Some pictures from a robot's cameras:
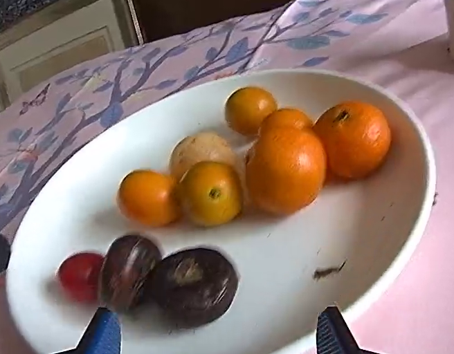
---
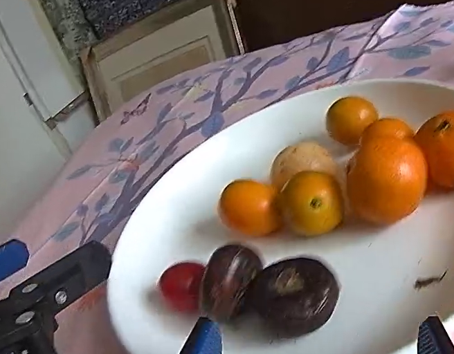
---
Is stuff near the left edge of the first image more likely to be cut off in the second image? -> No.
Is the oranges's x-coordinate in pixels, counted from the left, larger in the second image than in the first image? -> Yes.
